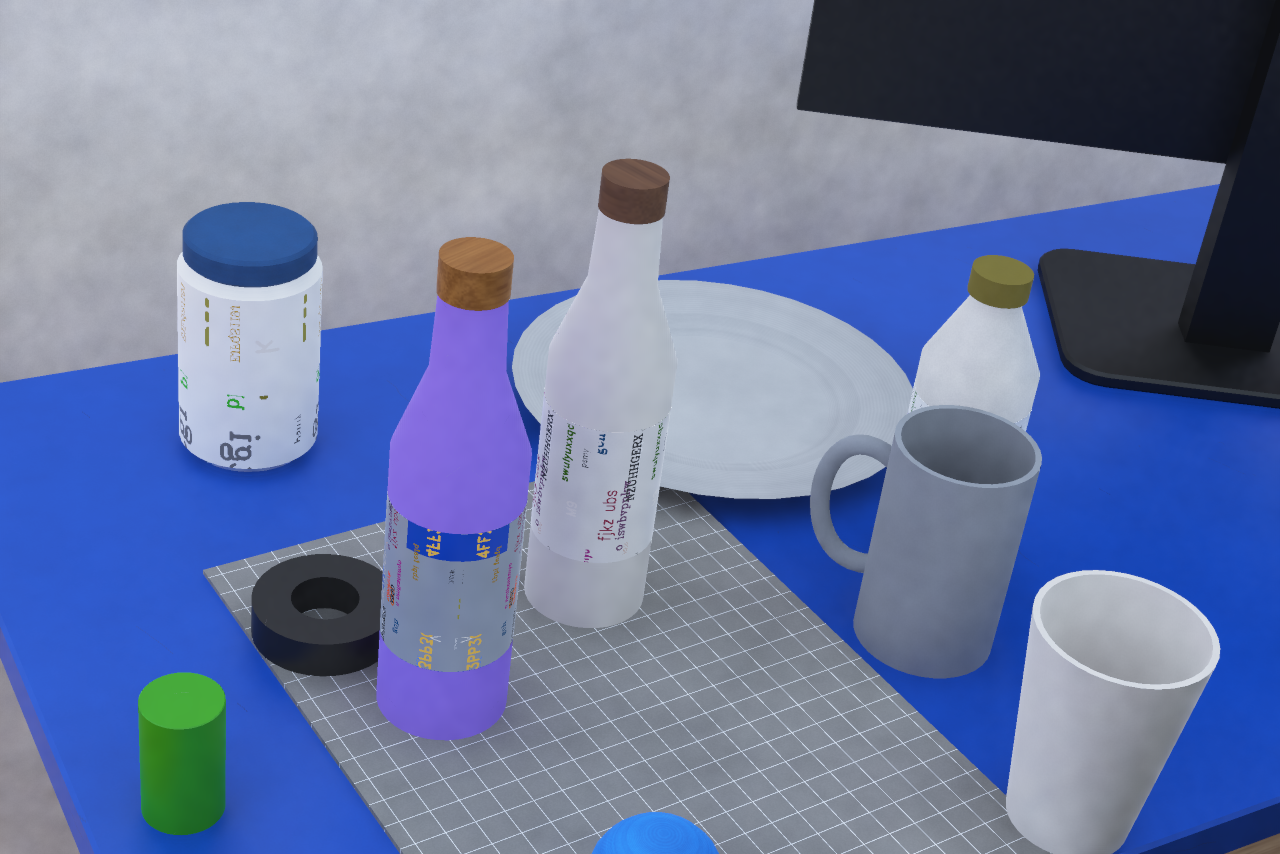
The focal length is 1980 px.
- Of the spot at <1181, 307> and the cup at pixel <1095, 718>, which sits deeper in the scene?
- the spot at <1181, 307>
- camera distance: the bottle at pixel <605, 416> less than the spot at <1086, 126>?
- yes
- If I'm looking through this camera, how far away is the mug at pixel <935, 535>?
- roughly 92.6 cm
